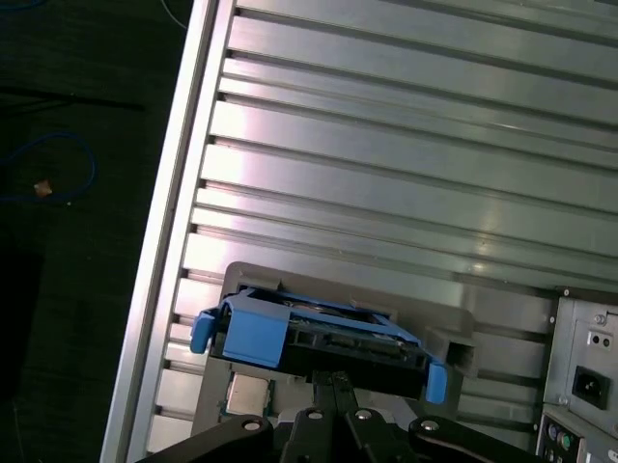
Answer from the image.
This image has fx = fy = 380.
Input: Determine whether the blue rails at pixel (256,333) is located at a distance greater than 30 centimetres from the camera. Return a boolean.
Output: false
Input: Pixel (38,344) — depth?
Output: approx. 112.2 centimetres
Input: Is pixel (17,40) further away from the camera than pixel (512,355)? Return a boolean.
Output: true
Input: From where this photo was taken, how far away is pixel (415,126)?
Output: approx. 33.8 centimetres
